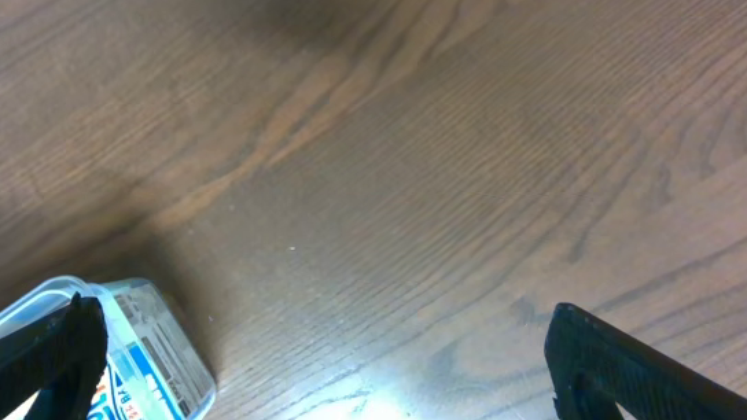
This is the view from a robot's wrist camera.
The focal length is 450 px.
1. how far till the fingertips are even with the container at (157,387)
Answer in inches.
4.8 inches.
2. Is the container left or right of the robot hand?
Left.
